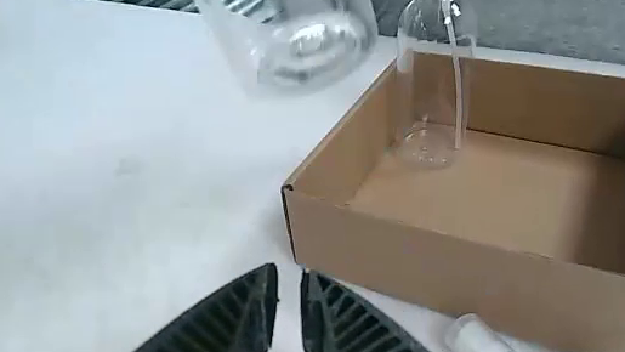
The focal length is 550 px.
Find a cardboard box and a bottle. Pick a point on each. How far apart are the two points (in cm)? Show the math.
Cardboard box: pixel (544, 234), depth ≈ 27.7 cm
Bottle: pixel (439, 23), depth ≈ 27.6 cm
Gap across the image ≈ 11.9 cm
Depth gap = 27.7 − 27.6 = 0.1 cm
Distance = √(gap across the image² + depth gap²) = √(11.9² + 0.1²) = 11.9 cm
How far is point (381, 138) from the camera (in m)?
0.334
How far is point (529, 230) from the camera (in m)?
0.280
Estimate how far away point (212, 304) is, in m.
0.118
